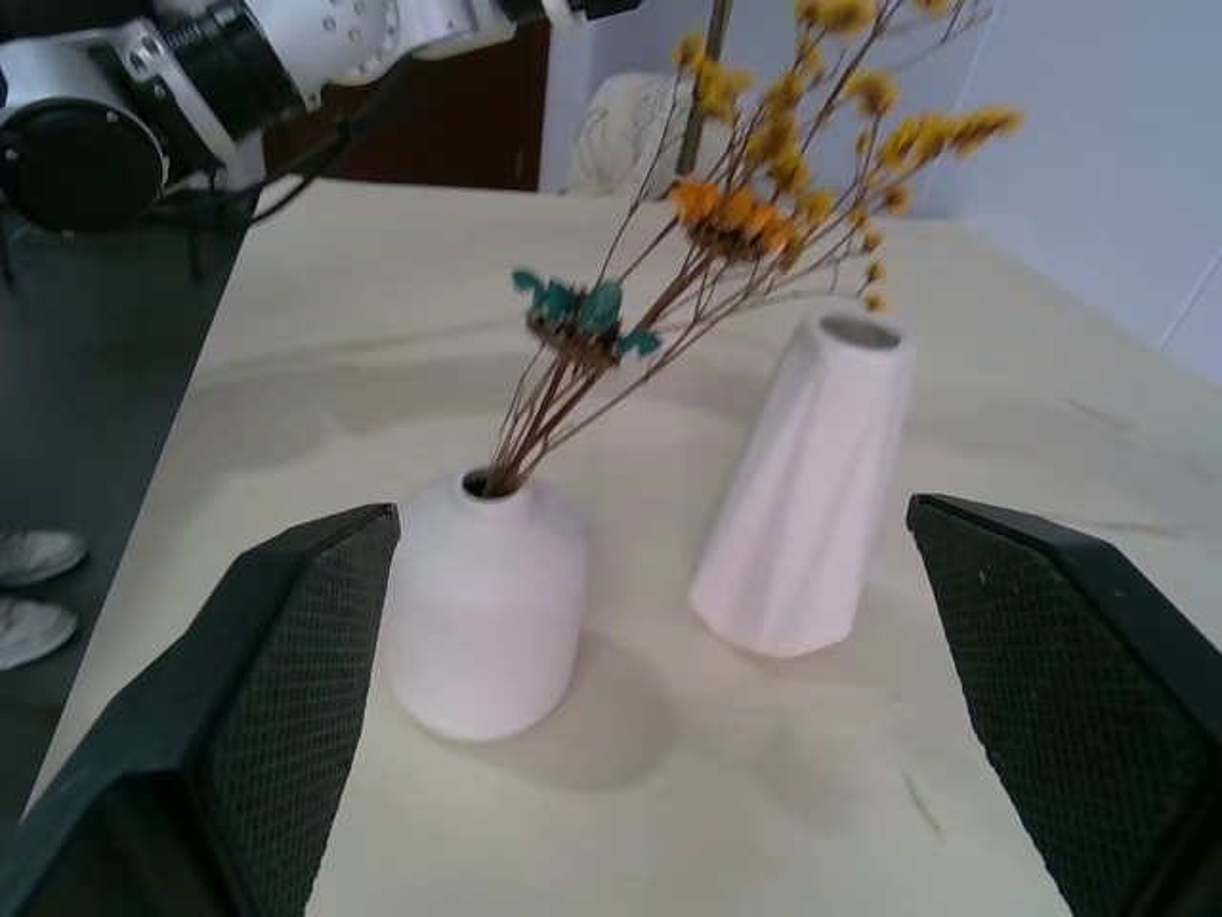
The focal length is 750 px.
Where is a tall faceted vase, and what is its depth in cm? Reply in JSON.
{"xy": [804, 476], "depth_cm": 28.4}
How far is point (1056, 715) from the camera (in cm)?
7.2
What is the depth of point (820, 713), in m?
0.312
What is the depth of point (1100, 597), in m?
0.069
